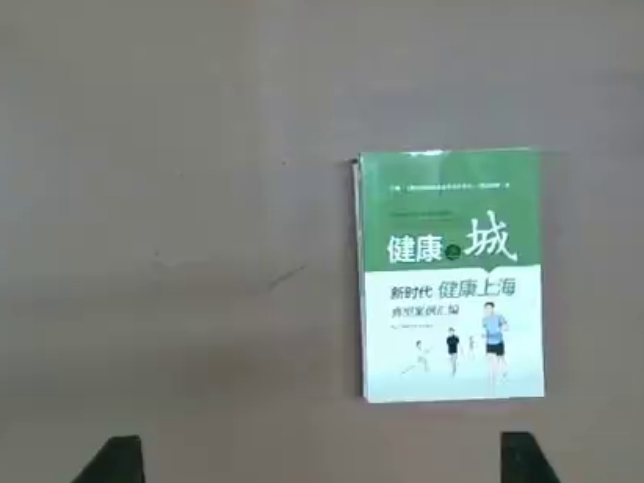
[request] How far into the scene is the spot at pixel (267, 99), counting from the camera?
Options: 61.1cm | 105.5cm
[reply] 61.1cm
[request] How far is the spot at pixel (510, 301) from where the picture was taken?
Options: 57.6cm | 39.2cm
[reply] 57.6cm
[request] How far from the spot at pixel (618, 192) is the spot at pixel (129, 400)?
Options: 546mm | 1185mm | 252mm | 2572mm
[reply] 546mm
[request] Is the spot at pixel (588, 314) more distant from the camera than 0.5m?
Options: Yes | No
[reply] Yes
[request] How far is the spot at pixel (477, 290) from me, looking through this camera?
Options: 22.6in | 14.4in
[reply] 22.6in
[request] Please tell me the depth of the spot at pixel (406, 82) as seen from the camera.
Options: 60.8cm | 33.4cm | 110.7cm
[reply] 60.8cm
